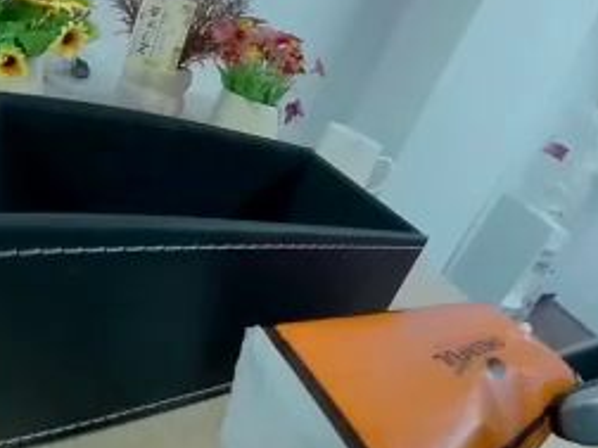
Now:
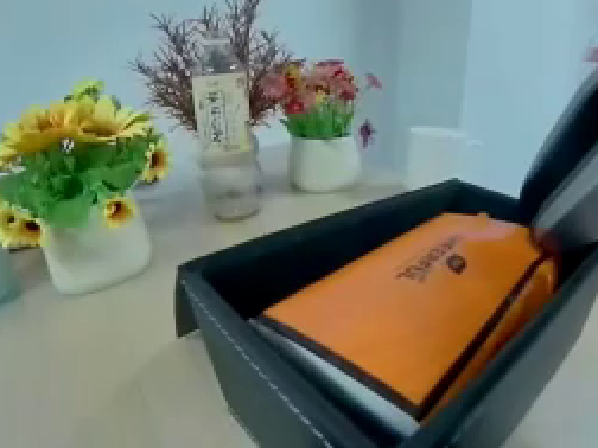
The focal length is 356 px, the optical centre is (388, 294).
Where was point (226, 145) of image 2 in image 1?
[147, 59]
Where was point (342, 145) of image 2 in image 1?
[264, 112]
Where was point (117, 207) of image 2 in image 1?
[9, 60]
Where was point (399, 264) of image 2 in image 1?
moved
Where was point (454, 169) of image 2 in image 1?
[355, 174]
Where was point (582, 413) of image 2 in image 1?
hidden
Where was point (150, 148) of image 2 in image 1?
[68, 25]
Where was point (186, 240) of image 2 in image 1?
hidden
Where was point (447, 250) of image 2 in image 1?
moved
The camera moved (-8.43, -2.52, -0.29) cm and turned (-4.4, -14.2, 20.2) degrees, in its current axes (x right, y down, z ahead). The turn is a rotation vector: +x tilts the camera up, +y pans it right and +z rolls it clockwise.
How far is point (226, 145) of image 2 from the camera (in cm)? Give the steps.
Match in image 1: (147, 59)
Lens distortion: too large to triangulate
Estimated depth ≈ 36.3 cm
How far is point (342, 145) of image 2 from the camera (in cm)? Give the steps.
Match in image 1: (264, 112)
Lens distortion: too large to triangulate
Estimated depth ≈ 49.1 cm
